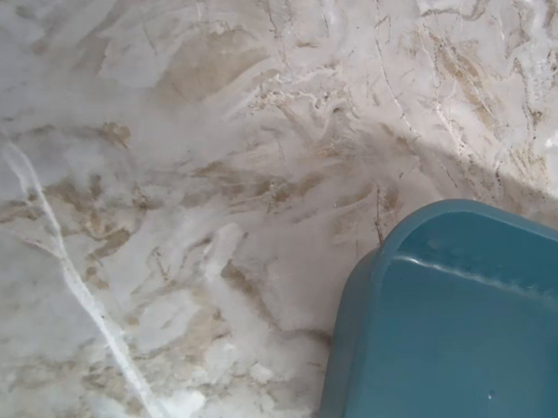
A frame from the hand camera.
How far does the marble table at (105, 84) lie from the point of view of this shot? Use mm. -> 206mm.
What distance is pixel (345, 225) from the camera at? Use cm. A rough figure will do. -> 21cm.
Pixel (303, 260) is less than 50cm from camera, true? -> Yes.
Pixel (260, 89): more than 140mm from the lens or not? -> Yes.
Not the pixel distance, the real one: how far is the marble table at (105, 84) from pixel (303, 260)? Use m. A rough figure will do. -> 0.13m.
